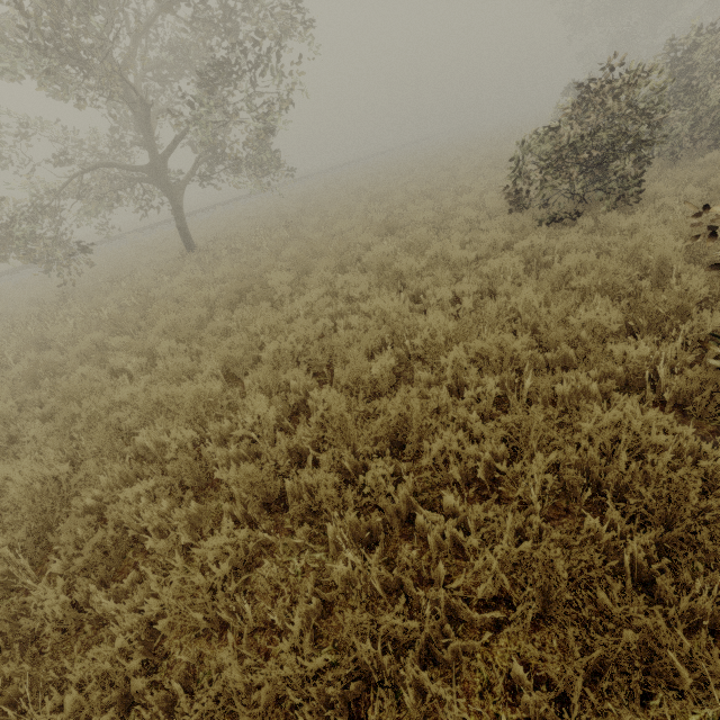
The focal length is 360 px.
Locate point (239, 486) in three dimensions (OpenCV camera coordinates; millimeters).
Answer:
(-1176, 1231, 3502)

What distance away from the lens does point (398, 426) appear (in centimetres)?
381

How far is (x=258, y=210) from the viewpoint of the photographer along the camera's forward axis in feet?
77.3

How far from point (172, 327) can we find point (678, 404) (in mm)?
8531

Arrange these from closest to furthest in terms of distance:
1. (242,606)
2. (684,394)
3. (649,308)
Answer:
1. (242,606)
2. (684,394)
3. (649,308)

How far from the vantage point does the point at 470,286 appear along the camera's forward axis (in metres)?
6.43

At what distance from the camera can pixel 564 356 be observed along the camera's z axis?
448cm

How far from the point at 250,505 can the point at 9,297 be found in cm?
1969

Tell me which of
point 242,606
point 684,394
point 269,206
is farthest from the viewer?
point 269,206

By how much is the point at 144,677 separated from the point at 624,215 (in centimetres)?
1008

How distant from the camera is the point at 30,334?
919 centimetres

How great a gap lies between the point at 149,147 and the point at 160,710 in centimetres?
1596

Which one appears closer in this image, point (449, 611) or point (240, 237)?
point (449, 611)

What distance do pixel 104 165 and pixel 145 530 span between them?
14454 mm

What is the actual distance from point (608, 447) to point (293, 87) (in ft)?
43.0

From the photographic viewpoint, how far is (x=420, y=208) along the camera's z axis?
12.6 meters

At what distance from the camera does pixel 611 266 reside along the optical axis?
5109mm

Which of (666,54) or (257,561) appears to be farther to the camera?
(666,54)

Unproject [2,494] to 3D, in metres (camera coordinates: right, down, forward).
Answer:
(-4.64, 1.75, 4.68)

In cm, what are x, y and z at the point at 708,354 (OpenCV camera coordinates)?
(377, -5, 389)

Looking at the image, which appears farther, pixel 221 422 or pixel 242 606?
pixel 221 422

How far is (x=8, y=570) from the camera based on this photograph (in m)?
3.51

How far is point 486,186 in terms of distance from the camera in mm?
13539
